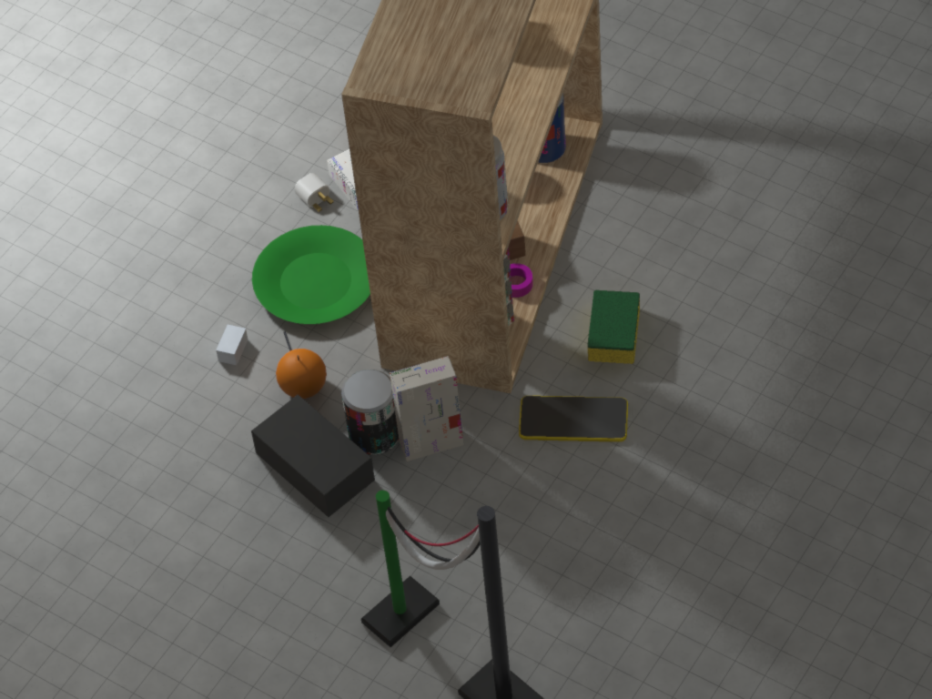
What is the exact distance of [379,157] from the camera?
11.276 ft

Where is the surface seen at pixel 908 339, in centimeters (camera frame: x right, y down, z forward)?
(63.2, -1.5, 379.5)

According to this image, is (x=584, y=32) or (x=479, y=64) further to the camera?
(x=584, y=32)

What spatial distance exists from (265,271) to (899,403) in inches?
37.15

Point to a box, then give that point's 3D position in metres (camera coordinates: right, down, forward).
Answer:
(313, 455), at (-0.210, 0.146, 3.668)

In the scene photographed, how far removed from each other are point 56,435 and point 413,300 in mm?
556

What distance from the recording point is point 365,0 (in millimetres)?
4263

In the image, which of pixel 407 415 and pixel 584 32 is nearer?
pixel 407 415

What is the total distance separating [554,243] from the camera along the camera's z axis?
3923mm

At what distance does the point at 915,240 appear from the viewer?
12.800 ft

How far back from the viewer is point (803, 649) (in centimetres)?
350.3

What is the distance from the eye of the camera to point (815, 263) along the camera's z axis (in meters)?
3.887

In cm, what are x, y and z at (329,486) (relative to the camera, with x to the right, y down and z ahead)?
(-18.7, 18.7, 363.6)

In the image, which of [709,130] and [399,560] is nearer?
[399,560]

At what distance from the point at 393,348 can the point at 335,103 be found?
0.534 meters

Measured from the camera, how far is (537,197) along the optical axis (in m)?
3.979

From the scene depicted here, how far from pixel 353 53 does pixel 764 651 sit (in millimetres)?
1244

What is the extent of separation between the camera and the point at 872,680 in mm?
3469
